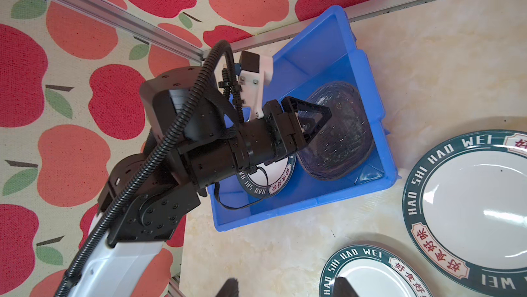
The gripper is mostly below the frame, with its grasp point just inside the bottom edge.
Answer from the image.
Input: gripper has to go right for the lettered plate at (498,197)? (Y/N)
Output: Y
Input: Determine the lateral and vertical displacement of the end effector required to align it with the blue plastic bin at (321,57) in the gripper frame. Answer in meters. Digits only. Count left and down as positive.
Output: -0.068, -0.075
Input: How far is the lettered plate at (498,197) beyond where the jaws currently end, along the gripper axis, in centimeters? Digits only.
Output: 15.3
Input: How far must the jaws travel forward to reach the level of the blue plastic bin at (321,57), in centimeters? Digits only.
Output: 35.2
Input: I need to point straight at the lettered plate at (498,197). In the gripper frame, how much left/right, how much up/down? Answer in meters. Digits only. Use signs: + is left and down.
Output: -0.259, 0.062
